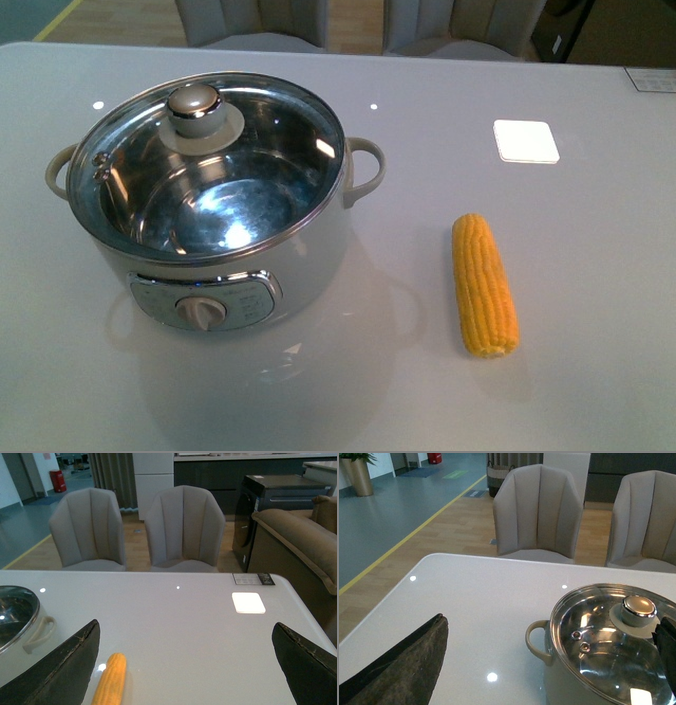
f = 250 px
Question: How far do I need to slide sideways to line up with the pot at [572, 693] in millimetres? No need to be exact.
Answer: Right: 50 millimetres.

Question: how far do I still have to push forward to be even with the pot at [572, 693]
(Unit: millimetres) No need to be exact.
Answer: 126 millimetres.

